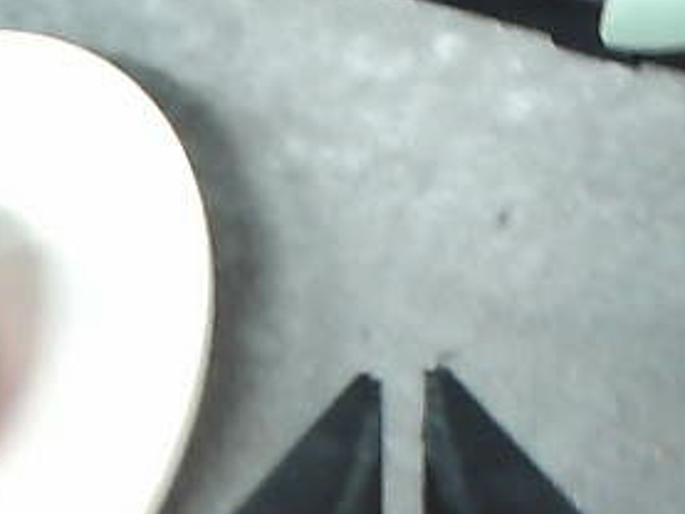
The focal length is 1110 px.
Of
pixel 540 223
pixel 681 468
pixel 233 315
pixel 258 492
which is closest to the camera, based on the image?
pixel 258 492

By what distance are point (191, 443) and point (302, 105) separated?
95 millimetres

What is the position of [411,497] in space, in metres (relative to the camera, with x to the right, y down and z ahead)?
(0.015, 0.053, 0.252)

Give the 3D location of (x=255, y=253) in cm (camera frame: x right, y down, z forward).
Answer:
(-2.2, -0.1, 29.3)

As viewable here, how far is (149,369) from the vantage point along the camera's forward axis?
0.28 meters

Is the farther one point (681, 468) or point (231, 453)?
point (231, 453)

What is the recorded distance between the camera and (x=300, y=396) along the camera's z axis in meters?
0.27

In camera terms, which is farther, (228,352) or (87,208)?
(87,208)

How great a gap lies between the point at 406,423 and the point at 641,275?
0.206 feet

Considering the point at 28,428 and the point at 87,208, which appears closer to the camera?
the point at 28,428

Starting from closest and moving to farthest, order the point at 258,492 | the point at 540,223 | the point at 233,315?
the point at 258,492, the point at 540,223, the point at 233,315

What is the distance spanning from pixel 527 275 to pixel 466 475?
0.17 m

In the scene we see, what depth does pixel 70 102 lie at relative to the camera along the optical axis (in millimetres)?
316

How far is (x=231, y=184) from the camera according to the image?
12.00 inches

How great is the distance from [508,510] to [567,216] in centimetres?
17.7

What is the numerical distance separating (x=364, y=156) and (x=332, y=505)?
0.20 m

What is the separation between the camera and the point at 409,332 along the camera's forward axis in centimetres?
26.7

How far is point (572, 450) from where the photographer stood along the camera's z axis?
0.24m

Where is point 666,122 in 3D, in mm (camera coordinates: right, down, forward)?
(78, -32, 264)

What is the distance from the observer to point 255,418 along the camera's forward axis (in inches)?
10.78

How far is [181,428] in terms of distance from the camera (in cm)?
25.7

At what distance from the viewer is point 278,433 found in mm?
270

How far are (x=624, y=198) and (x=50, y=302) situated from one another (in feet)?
0.51
